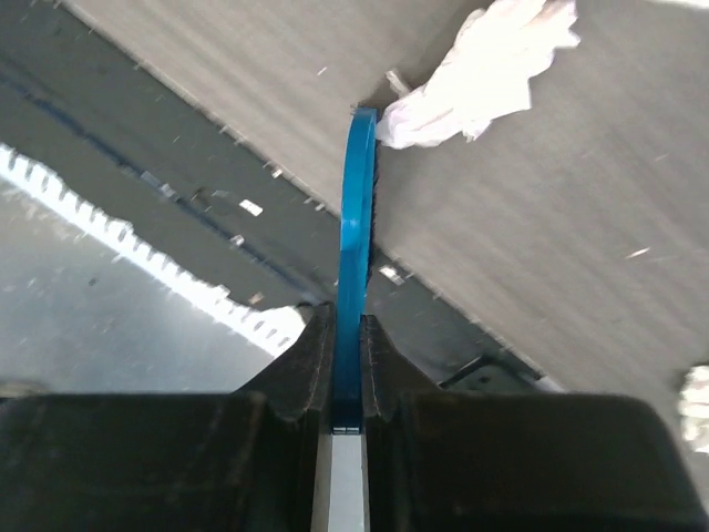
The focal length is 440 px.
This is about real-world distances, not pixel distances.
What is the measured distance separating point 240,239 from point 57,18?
5.72 inches

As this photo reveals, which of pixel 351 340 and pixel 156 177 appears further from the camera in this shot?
pixel 156 177

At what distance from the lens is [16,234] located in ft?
1.006

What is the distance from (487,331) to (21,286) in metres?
0.354

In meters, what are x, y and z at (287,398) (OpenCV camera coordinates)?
(-0.012, 0.023, 0.074)

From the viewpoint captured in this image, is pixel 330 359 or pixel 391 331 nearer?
pixel 330 359

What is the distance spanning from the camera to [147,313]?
32.9 centimetres

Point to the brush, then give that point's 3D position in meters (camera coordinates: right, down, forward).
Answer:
(357, 222), at (0.000, -0.013, 0.135)

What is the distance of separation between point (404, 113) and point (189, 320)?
22.2 cm

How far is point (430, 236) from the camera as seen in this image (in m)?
0.251

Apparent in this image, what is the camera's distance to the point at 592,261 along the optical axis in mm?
241

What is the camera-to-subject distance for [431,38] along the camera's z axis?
0.194 metres

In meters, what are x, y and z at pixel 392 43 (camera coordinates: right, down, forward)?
(0.017, -0.102, 0.198)

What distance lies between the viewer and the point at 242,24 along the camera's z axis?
0.205 m

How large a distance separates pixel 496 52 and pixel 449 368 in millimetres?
204

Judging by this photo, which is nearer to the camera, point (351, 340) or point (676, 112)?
point (351, 340)

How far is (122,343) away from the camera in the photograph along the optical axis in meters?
0.354

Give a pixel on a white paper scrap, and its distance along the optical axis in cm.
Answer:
(476, 78), 19.5 cm

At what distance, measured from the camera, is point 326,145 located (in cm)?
23.1
